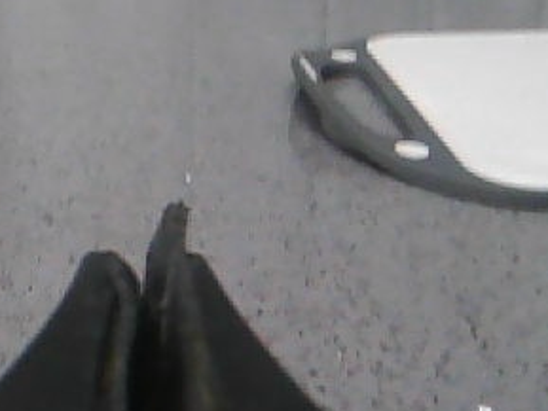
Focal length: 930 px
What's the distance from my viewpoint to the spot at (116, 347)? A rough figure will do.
10 cm
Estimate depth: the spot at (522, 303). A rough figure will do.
34 cm
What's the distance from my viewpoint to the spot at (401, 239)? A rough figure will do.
37 cm
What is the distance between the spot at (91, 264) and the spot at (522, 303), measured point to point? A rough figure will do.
24 cm
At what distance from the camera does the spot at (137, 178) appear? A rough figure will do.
41 cm
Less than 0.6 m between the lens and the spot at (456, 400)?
yes
